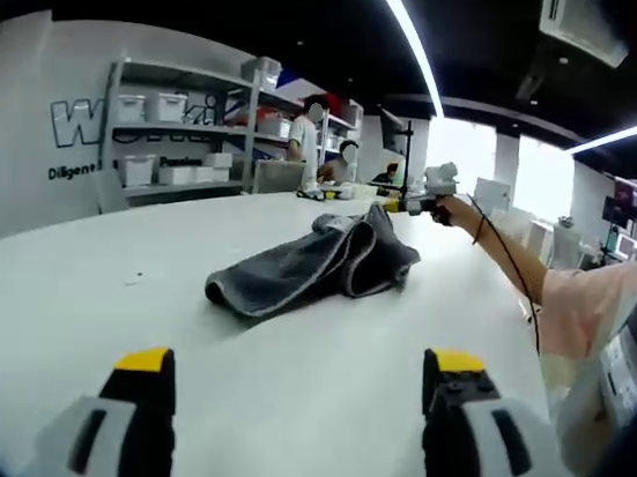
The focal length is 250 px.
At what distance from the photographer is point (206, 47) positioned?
208.3 cm

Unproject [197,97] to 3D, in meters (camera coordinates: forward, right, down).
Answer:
(2.261, -1.413, -1.681)

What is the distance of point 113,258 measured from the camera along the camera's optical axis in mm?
354

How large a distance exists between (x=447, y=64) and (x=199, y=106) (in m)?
3.767

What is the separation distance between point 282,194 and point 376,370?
122.9cm

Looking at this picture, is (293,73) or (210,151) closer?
(210,151)

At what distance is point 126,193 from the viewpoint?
4.768ft

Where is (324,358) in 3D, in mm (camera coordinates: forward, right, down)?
(231, 7, 125)

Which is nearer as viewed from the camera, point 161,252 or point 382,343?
point 382,343

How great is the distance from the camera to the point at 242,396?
0.168 meters

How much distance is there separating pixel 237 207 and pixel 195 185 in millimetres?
1414

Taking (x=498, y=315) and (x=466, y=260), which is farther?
(x=466, y=260)

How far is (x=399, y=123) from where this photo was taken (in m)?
2.004

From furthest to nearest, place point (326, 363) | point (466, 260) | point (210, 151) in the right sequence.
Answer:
point (210, 151), point (466, 260), point (326, 363)

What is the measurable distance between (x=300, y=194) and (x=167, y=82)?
2.051m

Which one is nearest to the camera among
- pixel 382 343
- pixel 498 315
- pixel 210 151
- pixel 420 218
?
pixel 382 343

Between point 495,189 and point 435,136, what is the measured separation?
1.938 m

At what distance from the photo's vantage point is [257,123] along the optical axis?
3052 millimetres

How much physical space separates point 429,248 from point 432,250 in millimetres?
11

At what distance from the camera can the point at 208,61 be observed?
2.206m

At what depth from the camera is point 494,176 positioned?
4.519m

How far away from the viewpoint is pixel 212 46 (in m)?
2.142

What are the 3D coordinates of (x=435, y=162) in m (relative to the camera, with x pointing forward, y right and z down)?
(5.241, 2.857, -1.855)
